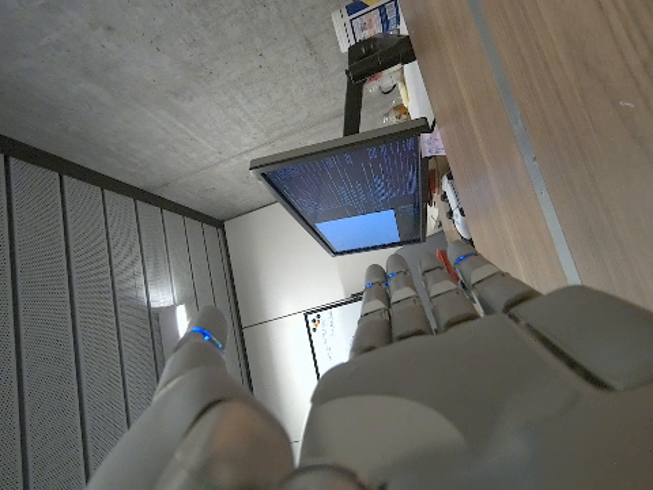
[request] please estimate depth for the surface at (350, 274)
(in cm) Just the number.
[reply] 229.9
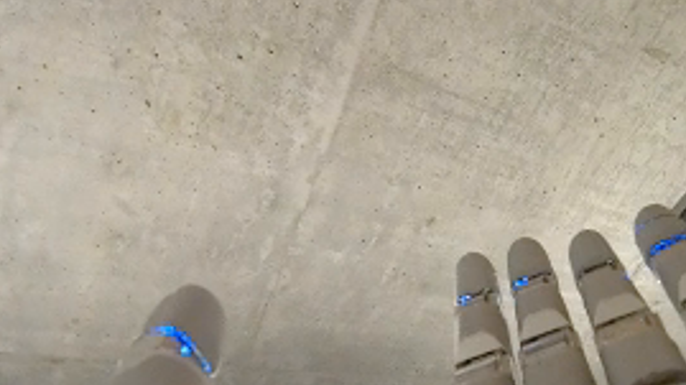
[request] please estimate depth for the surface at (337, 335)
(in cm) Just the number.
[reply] 157.4
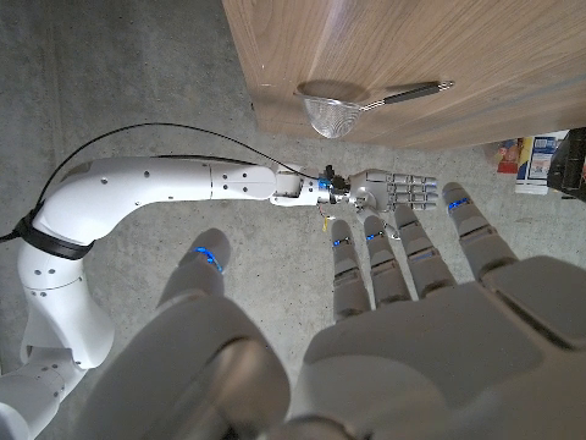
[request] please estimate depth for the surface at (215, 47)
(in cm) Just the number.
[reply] 99.6
